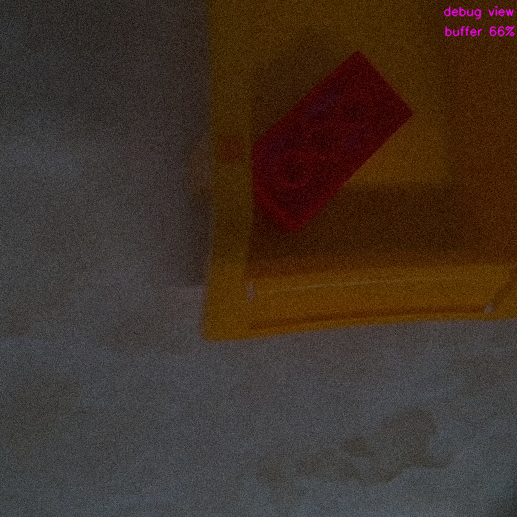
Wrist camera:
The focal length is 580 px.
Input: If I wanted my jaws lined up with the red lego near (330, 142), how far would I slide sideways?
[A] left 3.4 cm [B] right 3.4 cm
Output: B
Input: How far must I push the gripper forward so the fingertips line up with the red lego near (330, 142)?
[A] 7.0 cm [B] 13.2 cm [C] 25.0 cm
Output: B
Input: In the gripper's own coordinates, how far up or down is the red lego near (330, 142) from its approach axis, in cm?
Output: up 0.2 cm
